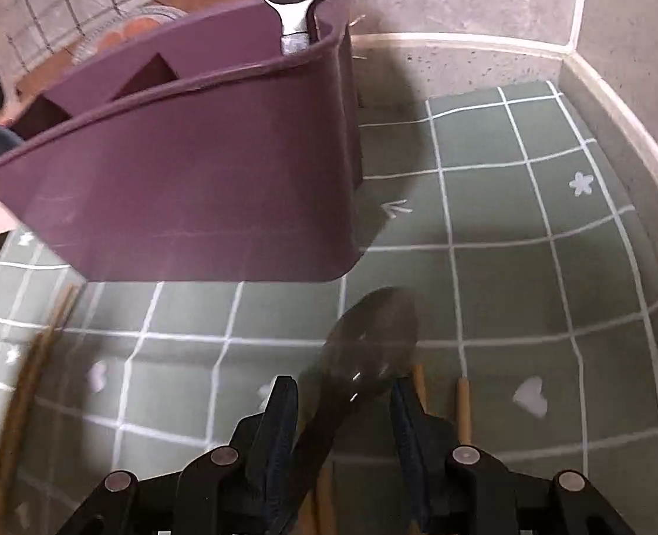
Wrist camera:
What is the distance between the camera and the spot at <201, 59>? Answer in centimeters.
Answer:
14.2
Where along the depth axis is the dark spoon at <365, 347>, counting from the camera? Answer in centimeters.
Answer:
13.3
Please compute the straight-line distance between the spot at <598, 327> and the dark spoon at <365, 347>. Answer in centimeters.
Answer:
9.8
nearer the camera? the spot at <598, 327> or the spot at <505, 76>
Answer:
spot at <598, 327>
Okay, the spot at <265, 448> versus the spot at <596, 364>: which one's closer to the camera?
Answer:
spot at <265, 448>
What's the camera's distance to the spot at <417, 171>? Answer in centimeters.
Answer:
18.9
How far off is the spot at <596, 147> from whoever took this picture? Answer in centimeters.
Answer:
14.5
